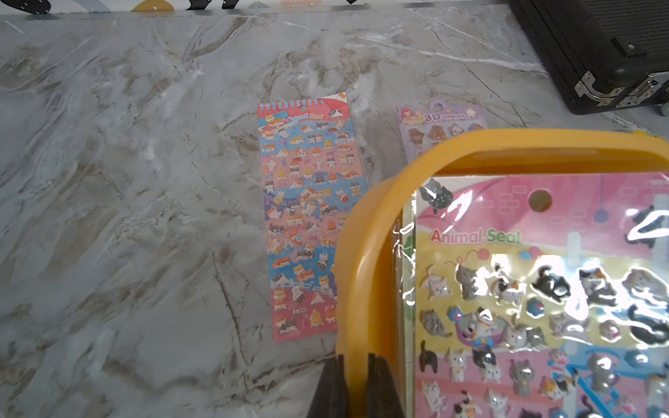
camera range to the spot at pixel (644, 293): 11 cm
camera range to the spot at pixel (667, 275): 11 cm
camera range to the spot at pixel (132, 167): 29 cm
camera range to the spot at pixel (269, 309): 24 cm
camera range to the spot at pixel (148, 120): 31 cm
